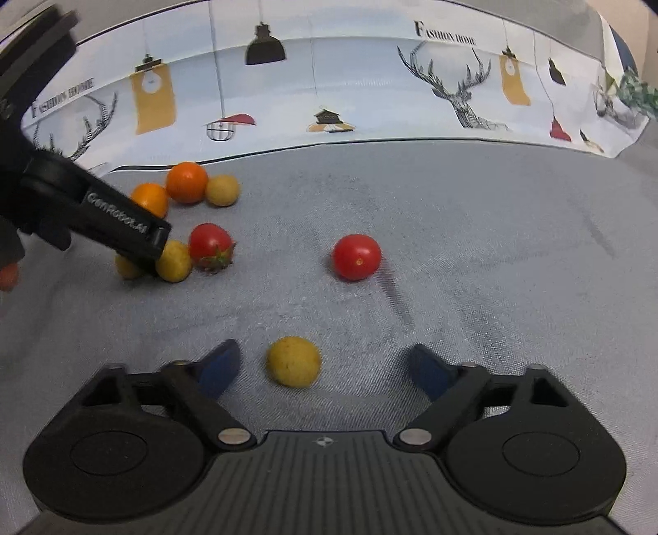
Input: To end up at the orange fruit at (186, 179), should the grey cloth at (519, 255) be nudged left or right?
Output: Left
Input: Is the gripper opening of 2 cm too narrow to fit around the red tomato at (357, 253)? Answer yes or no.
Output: Yes
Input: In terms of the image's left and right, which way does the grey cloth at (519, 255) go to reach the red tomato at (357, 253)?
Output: Left
